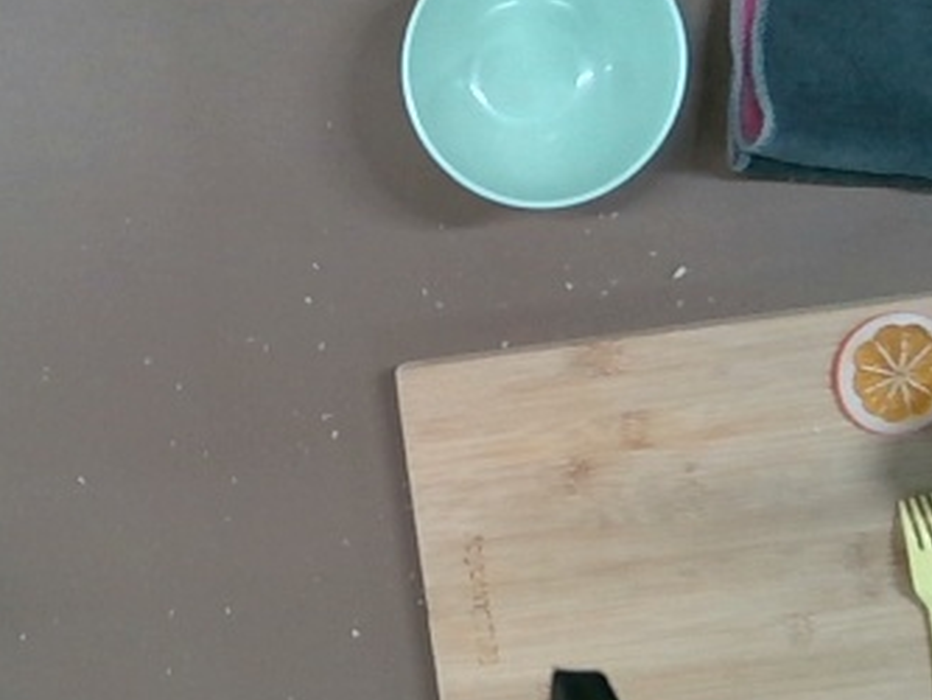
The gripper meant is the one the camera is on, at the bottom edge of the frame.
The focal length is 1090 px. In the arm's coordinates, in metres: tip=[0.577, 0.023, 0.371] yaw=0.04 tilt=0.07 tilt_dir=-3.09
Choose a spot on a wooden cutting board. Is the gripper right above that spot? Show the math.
Wooden cutting board: pixel (656, 508)
Where the gripper would land: (332, 333)
Offset right in the picture ≈ 0.157 m
Offset up in the picture ≈ -0.084 m
Picture right, in the arm's axes = (cos(yaw), sin(yaw)) = (cos(0.04), sin(0.04)) = (0.999, 0.040)
Picture up, in the arm's axes = (-sin(yaw), cos(yaw)) = (-0.040, 0.999)
Move = offset right × picture right + offset up × picture up = 0.157 × (0.999, 0.040) + (-0.084) × (-0.040, 0.999) = (0.160, -0.078) m
Goal = tip + move = (0.577, 0.023) + (0.160, -0.078) = (0.737, -0.055) m
Distance to move = √(0.160² + (-0.078)²) = 0.178 m
Lined up (within 0.02 m)? 0.178 ≥ 0.02, so no
